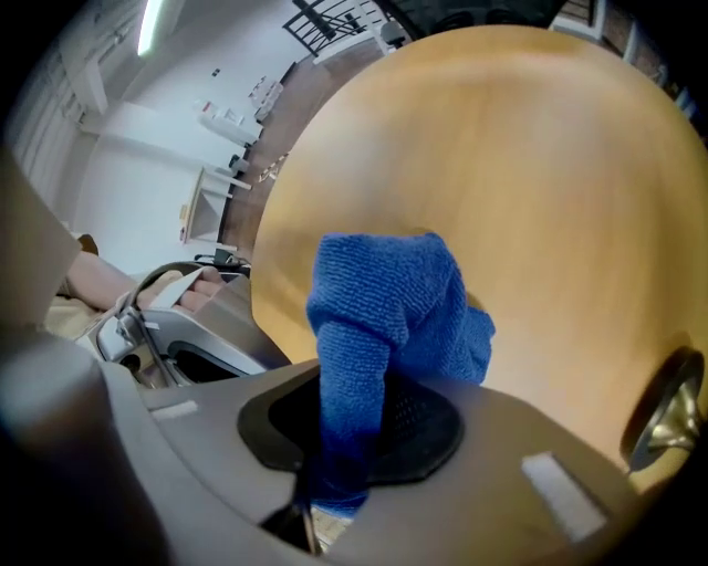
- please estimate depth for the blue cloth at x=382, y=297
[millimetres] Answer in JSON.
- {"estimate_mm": 71}
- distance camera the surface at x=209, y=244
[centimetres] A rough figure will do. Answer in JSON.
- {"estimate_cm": 205}
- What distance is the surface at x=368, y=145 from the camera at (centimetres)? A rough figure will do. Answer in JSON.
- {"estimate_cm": 16}
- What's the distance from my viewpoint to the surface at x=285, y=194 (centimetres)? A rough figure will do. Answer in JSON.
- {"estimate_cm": 23}
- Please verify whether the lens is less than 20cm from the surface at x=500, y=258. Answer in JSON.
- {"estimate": true}
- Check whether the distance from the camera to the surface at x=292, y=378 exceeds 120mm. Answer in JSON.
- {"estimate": false}
